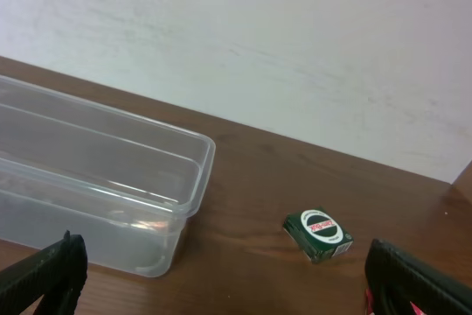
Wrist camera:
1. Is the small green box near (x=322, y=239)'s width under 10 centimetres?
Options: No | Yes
Yes
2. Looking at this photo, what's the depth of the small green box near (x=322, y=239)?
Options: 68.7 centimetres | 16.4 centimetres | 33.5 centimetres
33.5 centimetres
